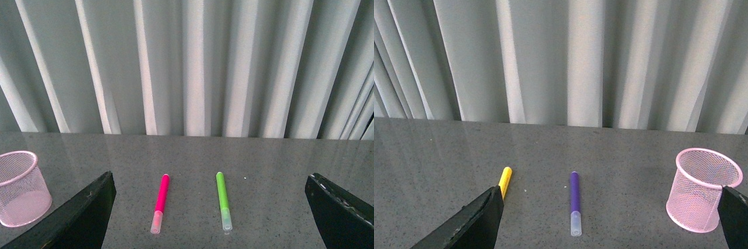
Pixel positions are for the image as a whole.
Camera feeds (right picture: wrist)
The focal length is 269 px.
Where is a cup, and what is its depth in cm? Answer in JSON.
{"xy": [704, 189], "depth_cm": 35.1}
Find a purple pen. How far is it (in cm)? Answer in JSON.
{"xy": [575, 203], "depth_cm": 43.0}
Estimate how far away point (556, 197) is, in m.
0.453
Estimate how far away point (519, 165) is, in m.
0.528
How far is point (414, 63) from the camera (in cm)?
57.2
